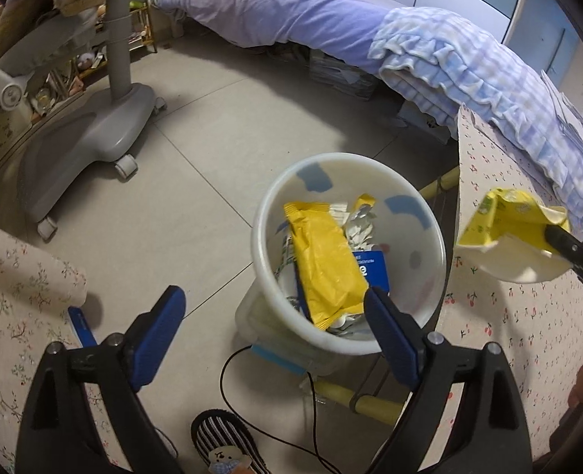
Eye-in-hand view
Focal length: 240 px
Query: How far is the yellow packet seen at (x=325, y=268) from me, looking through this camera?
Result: 8.0 inches
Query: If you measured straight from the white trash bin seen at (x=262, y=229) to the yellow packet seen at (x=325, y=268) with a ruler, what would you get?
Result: 2.5 inches
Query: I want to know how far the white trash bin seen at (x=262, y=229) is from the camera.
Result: 7.1 inches
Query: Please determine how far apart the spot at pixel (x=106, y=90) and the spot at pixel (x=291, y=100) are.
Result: 27.2 inches
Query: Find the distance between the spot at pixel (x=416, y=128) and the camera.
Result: 30.8 inches
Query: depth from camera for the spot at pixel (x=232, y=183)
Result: 22.3 inches
